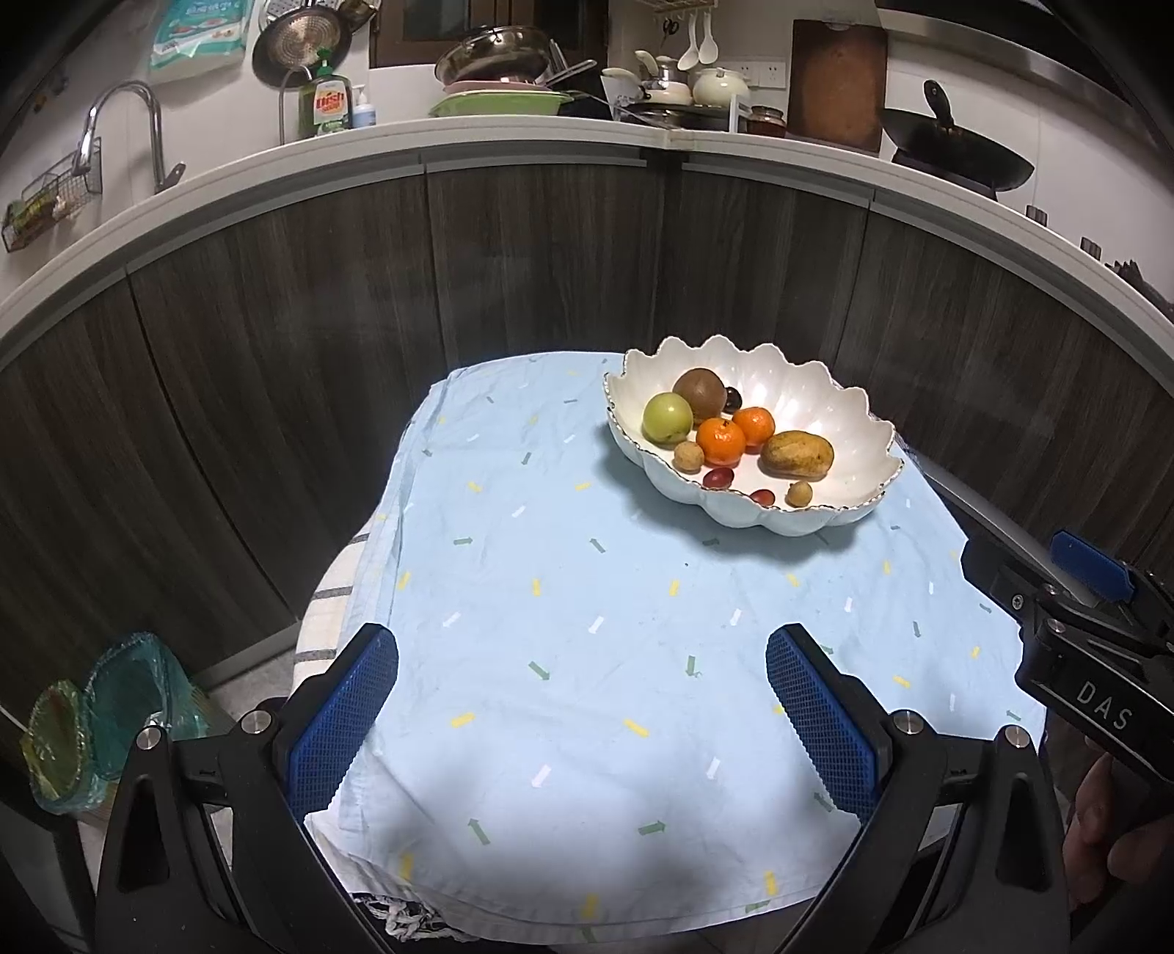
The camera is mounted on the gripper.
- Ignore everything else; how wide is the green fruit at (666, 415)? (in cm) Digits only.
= 4.6
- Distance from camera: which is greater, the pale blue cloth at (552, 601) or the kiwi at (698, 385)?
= kiwi
